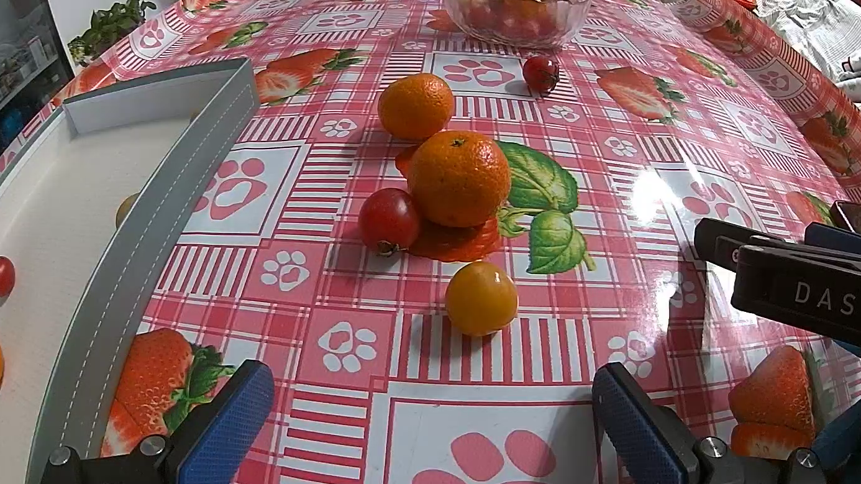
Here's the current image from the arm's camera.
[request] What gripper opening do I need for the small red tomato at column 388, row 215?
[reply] Somewhere near 0.022 meters.
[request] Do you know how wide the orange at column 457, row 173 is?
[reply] About 0.038 meters across.
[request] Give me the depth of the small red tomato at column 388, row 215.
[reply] About 0.133 meters.
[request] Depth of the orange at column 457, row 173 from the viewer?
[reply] I'd estimate 0.132 meters.
